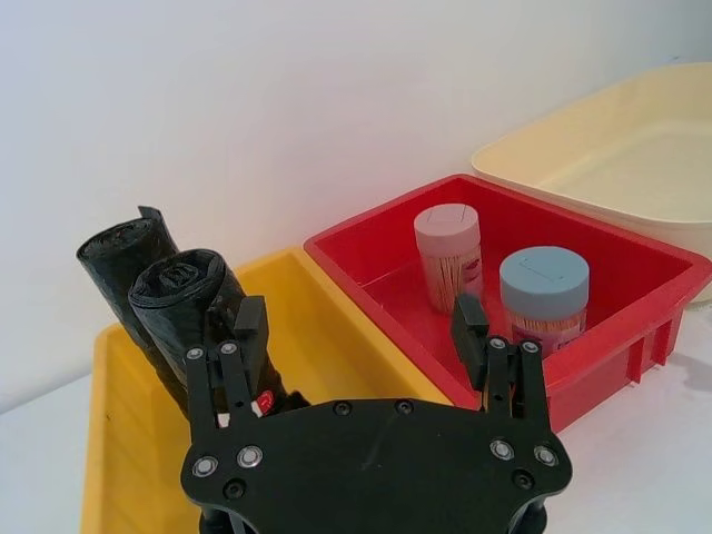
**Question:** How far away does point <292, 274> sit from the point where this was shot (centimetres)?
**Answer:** Approx. 35.7 cm

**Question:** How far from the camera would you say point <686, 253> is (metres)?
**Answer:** Approx. 0.251 m

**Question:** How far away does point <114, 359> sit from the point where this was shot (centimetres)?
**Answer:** Approx. 30.8 cm

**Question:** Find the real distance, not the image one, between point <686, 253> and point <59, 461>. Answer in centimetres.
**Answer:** Approx. 42.5 cm

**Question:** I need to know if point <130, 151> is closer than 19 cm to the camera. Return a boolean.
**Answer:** False

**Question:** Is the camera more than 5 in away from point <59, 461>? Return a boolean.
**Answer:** True

